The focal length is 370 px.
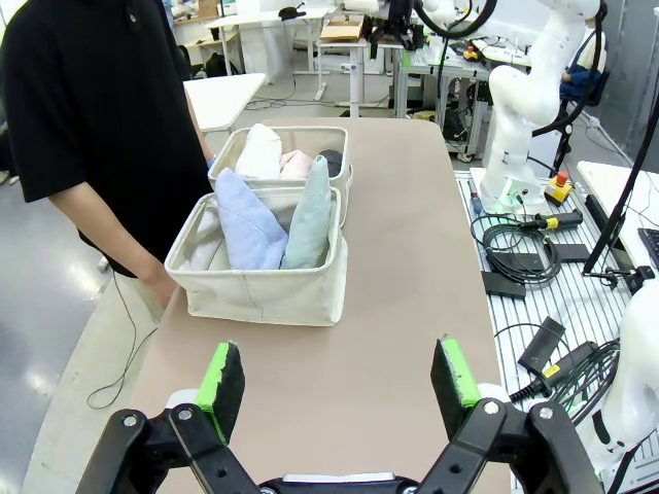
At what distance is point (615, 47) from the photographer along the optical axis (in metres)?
2.532

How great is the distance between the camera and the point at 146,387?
0.544 metres

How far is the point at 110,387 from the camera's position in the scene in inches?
56.91

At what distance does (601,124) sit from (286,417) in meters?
4.320

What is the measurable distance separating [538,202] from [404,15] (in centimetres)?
70.8

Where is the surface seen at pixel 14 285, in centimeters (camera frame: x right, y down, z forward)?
(-217.9, 24.0, 193.3)

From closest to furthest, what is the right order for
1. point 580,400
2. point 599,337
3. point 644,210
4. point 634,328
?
point 634,328 → point 580,400 → point 599,337 → point 644,210

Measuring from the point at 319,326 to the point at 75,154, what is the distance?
519 mm

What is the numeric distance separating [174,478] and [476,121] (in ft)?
8.583

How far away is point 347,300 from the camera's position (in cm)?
66.2

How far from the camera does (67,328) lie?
1.693 metres

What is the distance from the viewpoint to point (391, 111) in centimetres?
325.2

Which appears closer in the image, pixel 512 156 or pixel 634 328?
pixel 634 328

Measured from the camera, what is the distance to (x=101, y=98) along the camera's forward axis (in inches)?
20.65

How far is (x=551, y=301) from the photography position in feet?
2.624

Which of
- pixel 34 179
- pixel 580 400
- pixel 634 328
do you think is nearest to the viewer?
pixel 634 328

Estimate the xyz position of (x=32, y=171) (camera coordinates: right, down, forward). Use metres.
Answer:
(-0.475, -0.128, 0.456)

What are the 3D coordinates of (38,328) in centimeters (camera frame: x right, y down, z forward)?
(-169.9, 45.6, 168.9)

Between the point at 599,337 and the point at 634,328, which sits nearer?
the point at 634,328

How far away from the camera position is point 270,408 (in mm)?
522

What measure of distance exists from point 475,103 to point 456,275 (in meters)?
2.090

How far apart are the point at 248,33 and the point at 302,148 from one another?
11.675ft

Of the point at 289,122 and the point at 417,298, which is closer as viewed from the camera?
the point at 417,298
